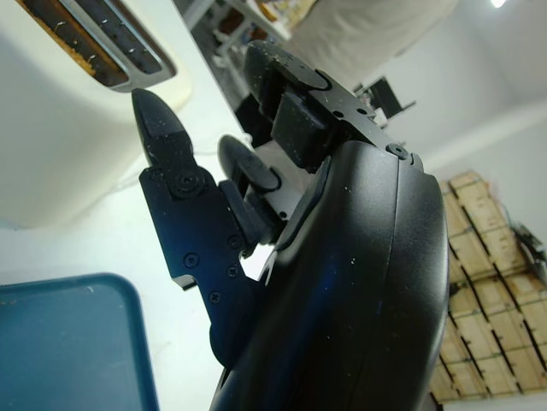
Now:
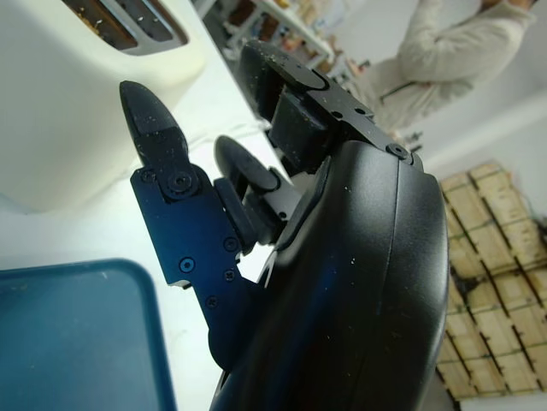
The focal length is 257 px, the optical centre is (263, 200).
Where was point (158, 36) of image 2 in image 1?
[148, 66]
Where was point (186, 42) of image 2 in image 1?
[175, 73]
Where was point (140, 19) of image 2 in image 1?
[131, 51]
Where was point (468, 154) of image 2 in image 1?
[449, 164]
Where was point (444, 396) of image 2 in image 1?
[428, 400]
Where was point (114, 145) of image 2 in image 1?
[103, 168]
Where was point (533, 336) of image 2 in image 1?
[512, 340]
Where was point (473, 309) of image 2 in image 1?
[455, 314]
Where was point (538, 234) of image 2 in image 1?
[516, 241]
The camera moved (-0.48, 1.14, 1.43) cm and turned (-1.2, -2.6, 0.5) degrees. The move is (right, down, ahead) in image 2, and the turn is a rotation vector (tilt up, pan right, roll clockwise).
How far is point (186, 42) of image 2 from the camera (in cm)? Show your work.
Same point in image 1: (175, 73)
Lens distortion: small
With the camera's turn undone = (175, 73) rotated by (1.2, 2.6, -0.5) degrees = (186, 69)
Disparity in y = 69 - 42 = 27 px
Pixels from centre = 69 - 200 = -131 px
Depth = (focal length · move down - pixels from centre · move ahead) / disparity = (257 · 1.14 - (-131) · 1.43) / 27 = (292.98 - (-187.33)) / 27 = 480.31 / 27 = 17.8 cm
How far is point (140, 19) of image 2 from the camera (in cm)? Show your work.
Same point in image 1: (131, 51)
Lens distortion: small
With the camera's turn undone = (131, 51) rotated by (1.2, 2.6, -0.5) degrees = (143, 48)
Disparity in y = 48 - 19 = 29 px
Pixels from centre = 48 - 200 = -152 px
Depth = (focal length · move down - pixels from centre · move ahead) / disparity = (257 · 1.14 - (-152) · 1.43) / 29 = (292.98 - (-217.36)) / 29 = 510.34 / 29 = 17.6 cm
